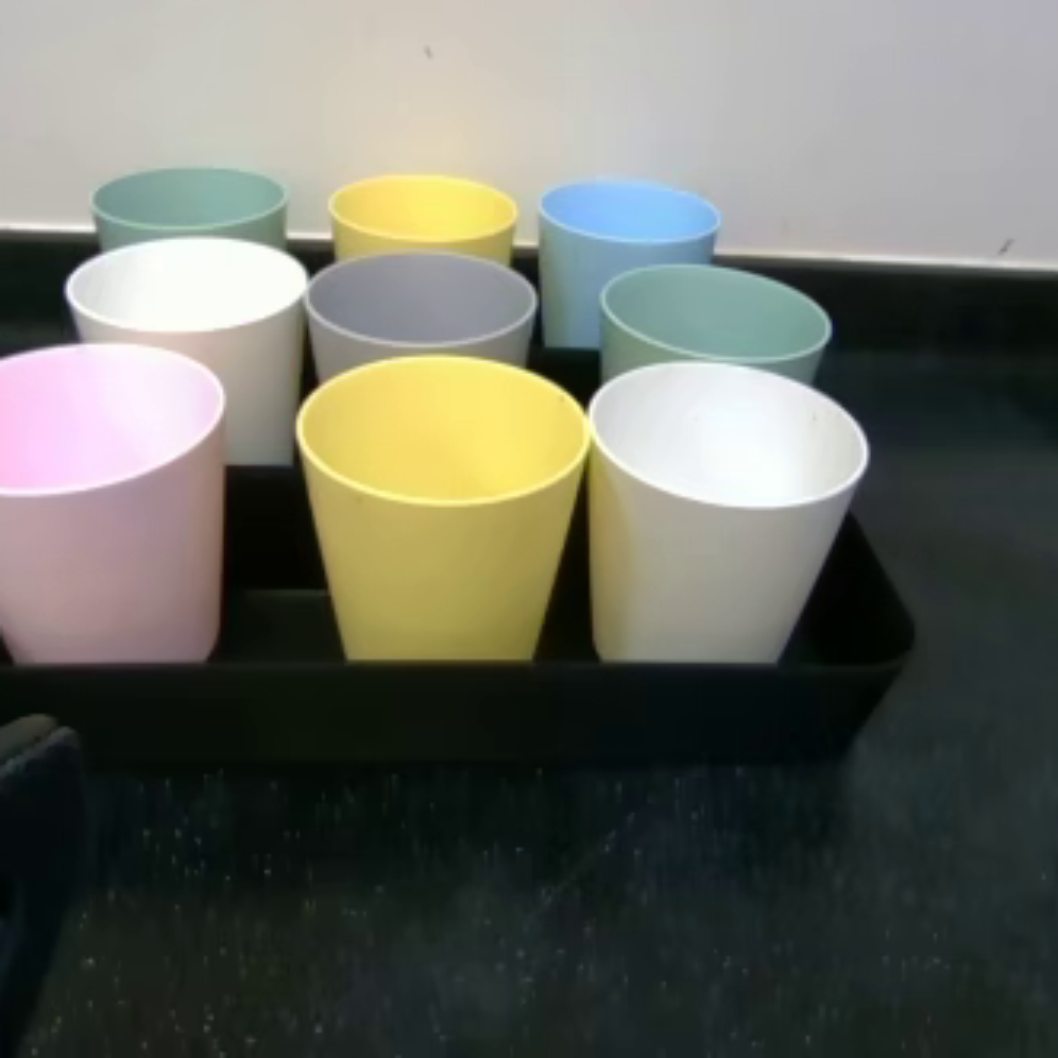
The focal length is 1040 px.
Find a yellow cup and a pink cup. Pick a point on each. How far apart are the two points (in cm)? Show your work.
Yellow cup: at (441, 438), depth ≈ 29.4 cm
Pink cup: at (68, 447), depth ≈ 28.0 cm
Offset across the image ≈ 10.0 cm
Depth offset = 29.4 - 28.0 = 1.4 cm
Distance = √(offset across the image² + depth offset²) = √(10.0² + 1.4²) = 10.1 cm
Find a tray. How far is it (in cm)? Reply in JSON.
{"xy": [272, 705], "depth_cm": 26.3}
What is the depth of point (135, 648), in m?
0.266
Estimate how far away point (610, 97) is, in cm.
44.8
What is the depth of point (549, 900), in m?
0.251
